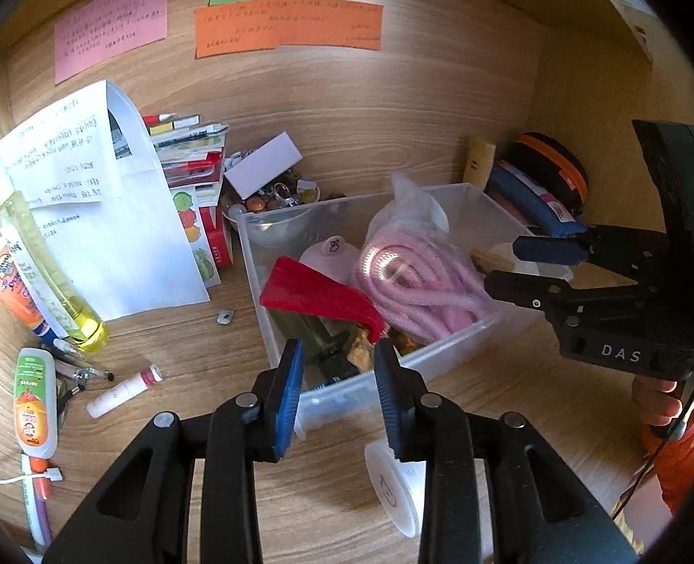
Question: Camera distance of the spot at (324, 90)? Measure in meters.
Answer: It's 0.268 m away.

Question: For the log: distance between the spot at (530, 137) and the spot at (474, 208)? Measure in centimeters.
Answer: About 22.3 cm, straight-line.

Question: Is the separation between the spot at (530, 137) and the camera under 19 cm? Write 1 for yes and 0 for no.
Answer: 0

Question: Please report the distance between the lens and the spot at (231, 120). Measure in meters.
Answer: Maybe 0.254 m.

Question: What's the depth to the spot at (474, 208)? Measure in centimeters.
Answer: It's about 29.3 cm away.

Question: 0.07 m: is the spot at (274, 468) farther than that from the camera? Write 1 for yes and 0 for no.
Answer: 1

